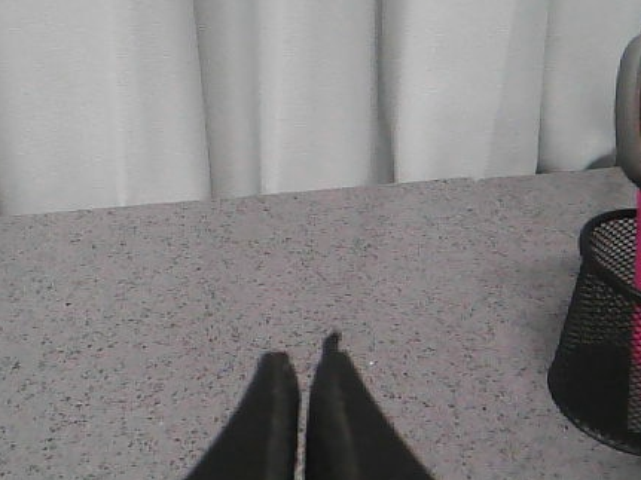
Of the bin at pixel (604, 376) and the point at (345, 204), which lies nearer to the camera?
the bin at pixel (604, 376)
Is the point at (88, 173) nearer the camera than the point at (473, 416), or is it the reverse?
the point at (473, 416)
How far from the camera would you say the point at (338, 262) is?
roughly 503 mm
